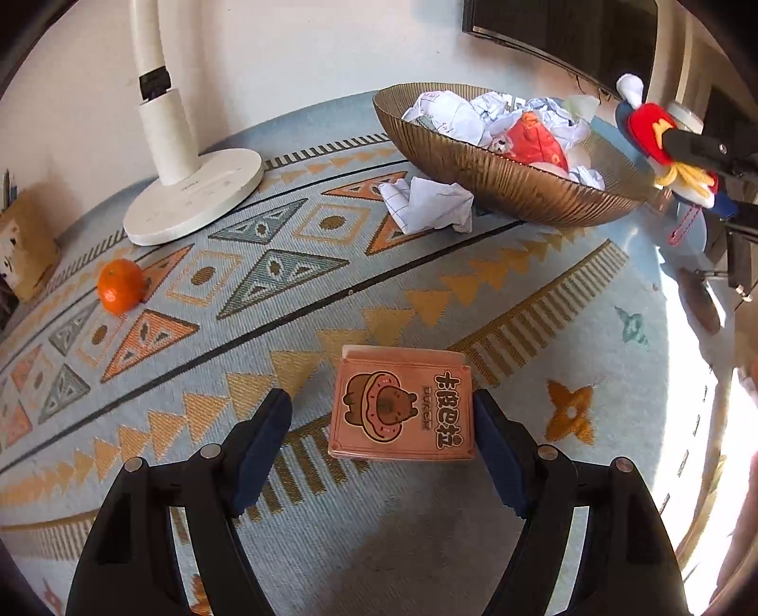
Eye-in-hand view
<question>Pushing the white desk lamp rightward: does that bring it nearer the image centre?</question>
<answer>Yes.</answer>
<question>If the robot kept only the right half of the image, would the part of the round woven basket at pixel (527, 193) still be visible?</question>
<answer>Yes.</answer>
